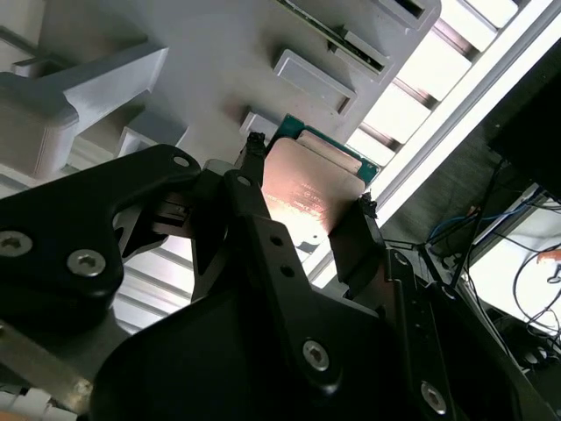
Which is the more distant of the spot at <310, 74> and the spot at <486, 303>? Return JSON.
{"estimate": "spot at <486, 303>"}

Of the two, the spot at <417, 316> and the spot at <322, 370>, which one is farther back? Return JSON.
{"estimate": "spot at <417, 316>"}

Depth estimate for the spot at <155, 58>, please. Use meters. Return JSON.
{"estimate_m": 0.227}

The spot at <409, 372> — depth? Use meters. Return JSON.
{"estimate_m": 0.069}

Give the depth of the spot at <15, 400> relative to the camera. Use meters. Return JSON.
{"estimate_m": 0.784}

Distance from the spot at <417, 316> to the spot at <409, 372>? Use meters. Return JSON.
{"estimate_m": 0.022}

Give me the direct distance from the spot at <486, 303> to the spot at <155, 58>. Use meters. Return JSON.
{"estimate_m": 1.642}

